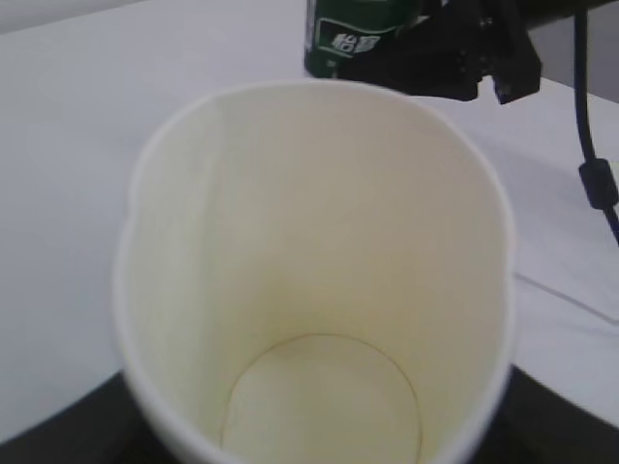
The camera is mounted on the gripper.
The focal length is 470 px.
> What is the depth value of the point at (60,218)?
approx. 264 millimetres
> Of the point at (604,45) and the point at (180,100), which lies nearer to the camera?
the point at (180,100)
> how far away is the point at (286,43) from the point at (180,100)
approx. 186 millimetres
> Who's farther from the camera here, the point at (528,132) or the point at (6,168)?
the point at (528,132)
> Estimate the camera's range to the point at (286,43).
approx. 523 millimetres
